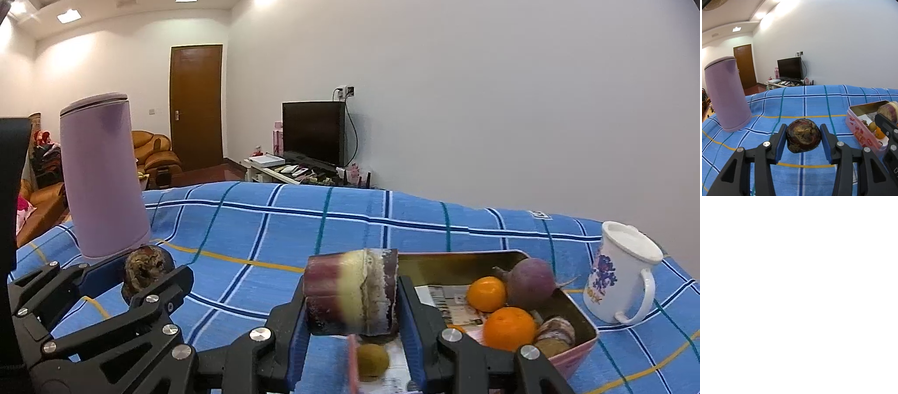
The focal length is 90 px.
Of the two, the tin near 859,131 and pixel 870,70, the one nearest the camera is the tin near 859,131.
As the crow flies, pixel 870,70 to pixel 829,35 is 0.80 m.
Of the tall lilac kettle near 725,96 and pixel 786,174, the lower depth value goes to pixel 786,174.
